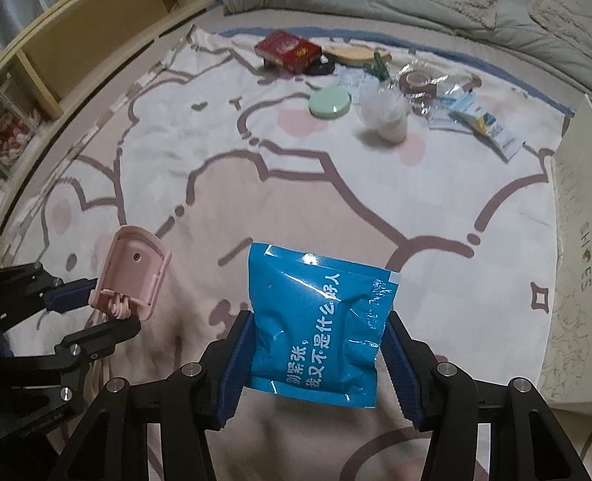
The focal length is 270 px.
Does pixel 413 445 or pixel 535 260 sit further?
pixel 535 260

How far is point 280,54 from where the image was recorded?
320 mm

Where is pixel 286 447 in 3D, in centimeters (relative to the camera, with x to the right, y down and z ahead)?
(-1.0, 13.9, 14.5)

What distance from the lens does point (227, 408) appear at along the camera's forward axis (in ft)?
0.226

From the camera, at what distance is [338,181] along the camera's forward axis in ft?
0.788

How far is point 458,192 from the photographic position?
0.216 metres

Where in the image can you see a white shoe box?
(590, 262)

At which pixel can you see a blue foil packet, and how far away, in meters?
[317, 319], 0.100 meters

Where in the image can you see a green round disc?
(330, 104)

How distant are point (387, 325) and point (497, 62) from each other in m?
0.604

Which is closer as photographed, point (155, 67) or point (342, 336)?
point (342, 336)

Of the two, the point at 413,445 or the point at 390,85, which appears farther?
the point at 390,85

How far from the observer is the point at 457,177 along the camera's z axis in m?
0.223

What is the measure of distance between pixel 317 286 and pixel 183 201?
208 mm

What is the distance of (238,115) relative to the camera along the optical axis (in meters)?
0.317

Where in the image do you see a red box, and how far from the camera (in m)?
(288, 50), 0.319 m

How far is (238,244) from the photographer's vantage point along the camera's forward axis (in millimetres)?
226

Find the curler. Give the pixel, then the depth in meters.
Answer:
(134,273), 0.135 meters

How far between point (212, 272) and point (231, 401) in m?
0.154

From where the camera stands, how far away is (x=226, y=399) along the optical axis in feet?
0.224

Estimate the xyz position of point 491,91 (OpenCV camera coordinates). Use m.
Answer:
(0.255, -0.203, 0.252)

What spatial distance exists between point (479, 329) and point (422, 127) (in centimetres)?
21.5
